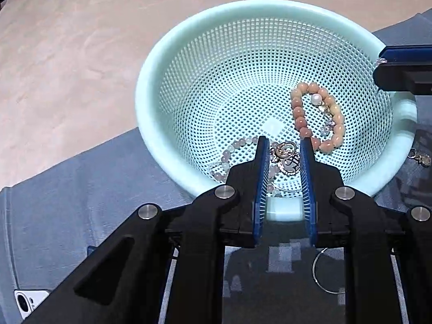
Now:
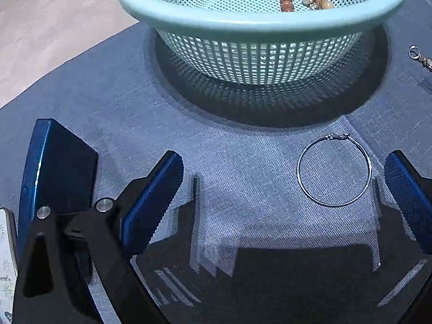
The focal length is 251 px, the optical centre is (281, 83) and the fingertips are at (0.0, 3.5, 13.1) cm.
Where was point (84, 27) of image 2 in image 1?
[94, 109]
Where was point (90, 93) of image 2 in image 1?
[117, 194]
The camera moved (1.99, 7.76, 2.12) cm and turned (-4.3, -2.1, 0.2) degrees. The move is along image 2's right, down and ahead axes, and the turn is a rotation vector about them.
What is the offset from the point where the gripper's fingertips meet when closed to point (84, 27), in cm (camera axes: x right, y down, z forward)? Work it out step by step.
Same point in image 1: (94, 109)
Lens distortion: too large to triangulate
Estimated depth: about 21.8 cm
Right of the camera: about -22.7 cm
Down from the camera: about -6.4 cm
Offset = (right, down, depth) - fingertips = (-22.7, -6.4, 21.8) - (0.0, 3.5, 13.1) = (-22.7, -9.9, 8.7) cm
Between the fingers? no
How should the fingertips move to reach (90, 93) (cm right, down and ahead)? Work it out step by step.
Same point in image 1: (117, 194)
Lens distortion: too large to triangulate
Estimated depth: about 16.3 cm
Right of the camera: about -15.7 cm
Down from the camera: about 0.9 cm
Offset = (right, down, depth) - fingertips = (-15.7, 0.9, 16.3) - (0.0, 3.5, 13.1) = (-15.7, -2.6, 3.2) cm
Between the fingers? no
